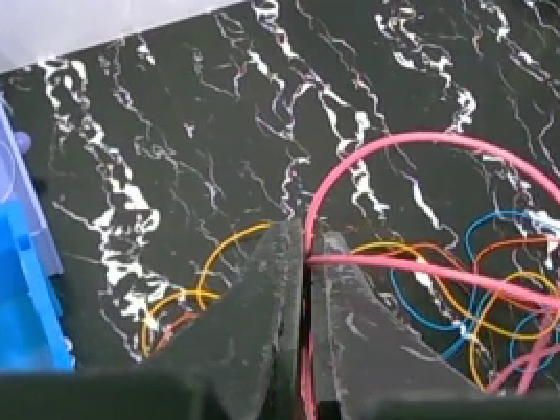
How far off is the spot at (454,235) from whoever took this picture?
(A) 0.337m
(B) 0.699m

B

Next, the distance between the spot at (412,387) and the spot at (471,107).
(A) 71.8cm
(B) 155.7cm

A

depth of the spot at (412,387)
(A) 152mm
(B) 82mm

B

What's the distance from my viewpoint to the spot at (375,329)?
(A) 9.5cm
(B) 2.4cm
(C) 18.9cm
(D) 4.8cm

A

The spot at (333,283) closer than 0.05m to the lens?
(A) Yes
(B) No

B

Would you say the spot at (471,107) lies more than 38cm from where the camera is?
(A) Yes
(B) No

A

